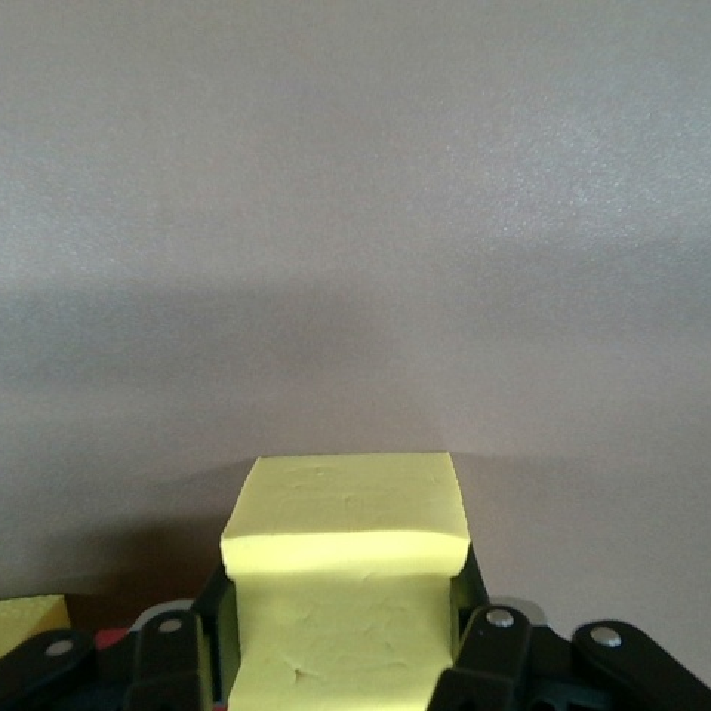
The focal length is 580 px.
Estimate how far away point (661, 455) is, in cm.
19.2
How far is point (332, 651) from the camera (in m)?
0.14
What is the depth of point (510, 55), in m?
0.17
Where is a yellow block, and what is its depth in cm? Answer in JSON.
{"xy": [345, 547], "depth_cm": 13.6}
